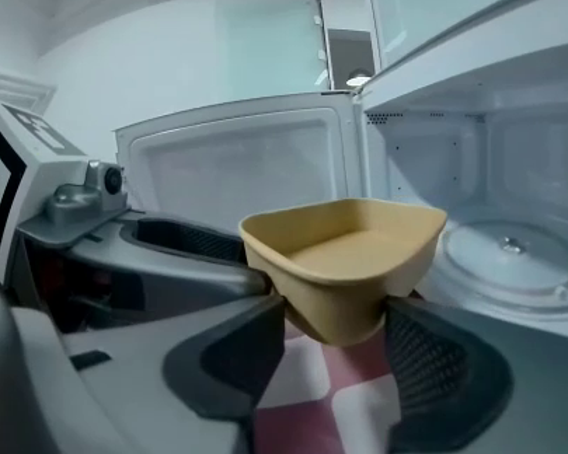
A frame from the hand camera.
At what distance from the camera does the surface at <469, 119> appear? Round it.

10 inches

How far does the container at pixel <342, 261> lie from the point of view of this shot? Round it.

6 inches

